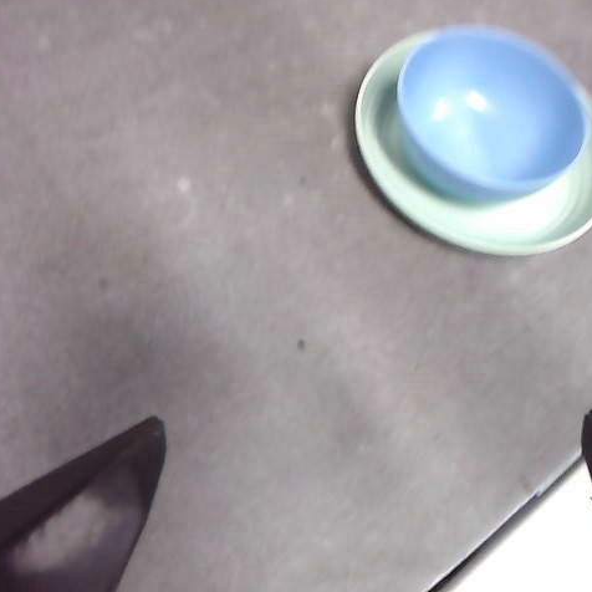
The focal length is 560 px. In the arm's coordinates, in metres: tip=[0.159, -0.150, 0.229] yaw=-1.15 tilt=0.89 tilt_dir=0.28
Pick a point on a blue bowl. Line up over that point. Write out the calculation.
Blue bowl: at (491, 110)
Where the gripper would land: (313, 542)
Offset right in the picture ≈ 0.121 m
Offset up in the picture ≈ 0.312 m
Picture right, in the arm's axes = (cos(yaw), sin(yaw)) = (cos(-1.15), sin(-1.15)) = (0.408, -0.913)
Picture up, in the arm's axes = (-sin(yaw), cos(yaw)) = (0.913, 0.408)
Move = offset right · picture right + offset up · picture up = 0.121 · (0.408, -0.913) + 0.312 · (0.913, 0.408) = (0.334, 0.017) m
New position = tip + move = (0.159, -0.150) + (0.334, 0.017) = (0.493, -0.133) m
Distance to move = √(0.334² + 0.017²) = 0.334 m
Lined up to begin with (within 0.02 m)? 0.334 ≥ 0.02, so no
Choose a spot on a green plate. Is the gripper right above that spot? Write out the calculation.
Green plate: at (516, 224)
Where the gripper would land: (313, 542)
Offset right in the picture ≈ 0.138 m
Offset up in the picture ≈ 0.217 m
Picture right, in the arm's axes = (cos(yaw), sin(yaw)) = (cos(-1.15), sin(-1.15)) = (0.408, -0.913)
Picture up, in the arm's axes = (-sin(yaw), cos(yaw)) = (0.913, 0.408)
Move = offset right · picture right + offset up · picture up = 0.138 · (0.408, -0.913) + 0.217 · (0.913, 0.408) = (0.254, -0.037) m
New position = tip + move = (0.159, -0.150) + (0.254, -0.037) = (0.413, -0.187) m
Distance to move = √(0.254² + (-0.037)²) = 0.257 m
Lined up (within 0.02 m)? 0.257 ≥ 0.02, so no
